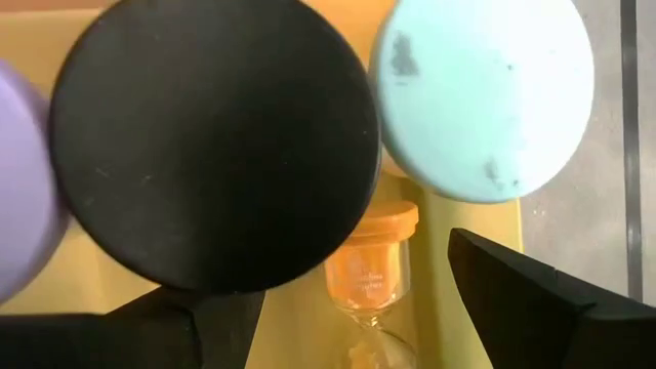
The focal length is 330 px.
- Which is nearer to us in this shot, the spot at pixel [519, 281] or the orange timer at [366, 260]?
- the spot at pixel [519, 281]
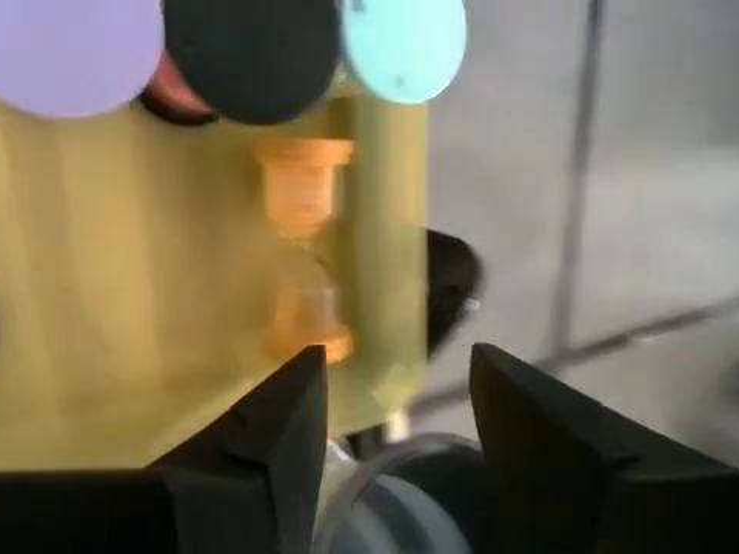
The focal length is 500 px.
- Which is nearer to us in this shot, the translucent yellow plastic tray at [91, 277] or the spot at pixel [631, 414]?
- the translucent yellow plastic tray at [91, 277]
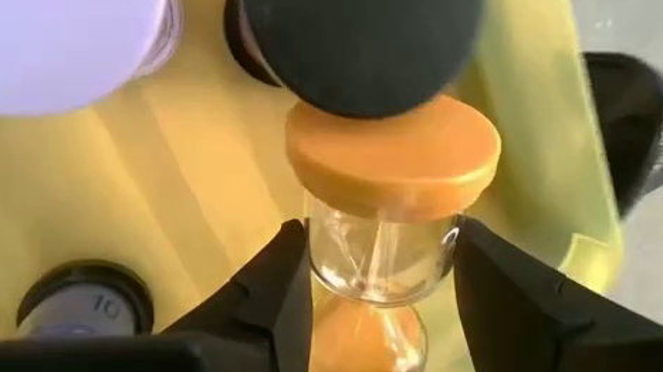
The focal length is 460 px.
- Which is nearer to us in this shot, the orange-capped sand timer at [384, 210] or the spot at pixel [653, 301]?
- the orange-capped sand timer at [384, 210]
